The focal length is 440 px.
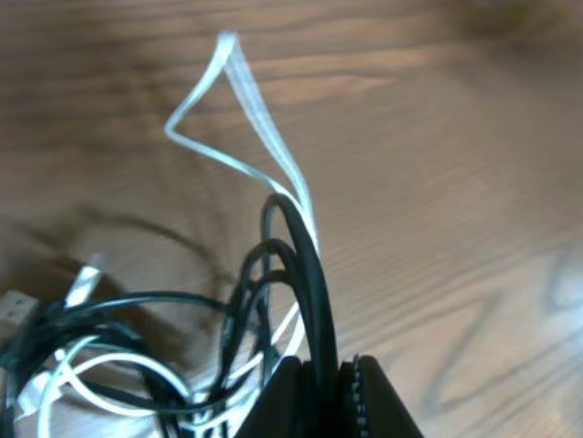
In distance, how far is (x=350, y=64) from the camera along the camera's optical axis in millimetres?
310

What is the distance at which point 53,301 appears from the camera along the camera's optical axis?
23.6cm

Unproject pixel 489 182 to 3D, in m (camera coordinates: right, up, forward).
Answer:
(0.160, 0.030, 0.341)

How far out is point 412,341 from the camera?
0.303 m

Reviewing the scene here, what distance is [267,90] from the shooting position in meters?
0.287

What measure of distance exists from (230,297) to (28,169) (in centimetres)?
12.6

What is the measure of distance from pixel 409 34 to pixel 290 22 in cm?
9.7

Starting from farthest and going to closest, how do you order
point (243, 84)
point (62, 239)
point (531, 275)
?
point (531, 275), point (243, 84), point (62, 239)

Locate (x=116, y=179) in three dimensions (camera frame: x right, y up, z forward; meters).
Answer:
(-0.097, 0.022, 0.252)

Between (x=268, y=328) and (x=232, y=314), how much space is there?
0.023 meters

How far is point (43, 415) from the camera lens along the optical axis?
0.701 feet

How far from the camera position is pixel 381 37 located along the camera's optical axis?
1.054 ft

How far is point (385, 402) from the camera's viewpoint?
0.231 feet

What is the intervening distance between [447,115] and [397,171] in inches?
2.68

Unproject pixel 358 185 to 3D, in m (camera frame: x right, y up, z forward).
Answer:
(0.047, 0.023, 0.302)

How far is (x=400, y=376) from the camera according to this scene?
0.297 metres

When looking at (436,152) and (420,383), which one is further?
(436,152)

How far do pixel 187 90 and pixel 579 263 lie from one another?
0.352 meters

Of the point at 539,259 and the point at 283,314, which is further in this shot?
the point at 539,259

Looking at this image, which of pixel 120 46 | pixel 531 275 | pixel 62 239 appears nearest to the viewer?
pixel 62 239

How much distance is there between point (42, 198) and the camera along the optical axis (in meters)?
0.239

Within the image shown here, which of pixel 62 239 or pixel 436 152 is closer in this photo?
pixel 62 239

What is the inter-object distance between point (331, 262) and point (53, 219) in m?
0.162
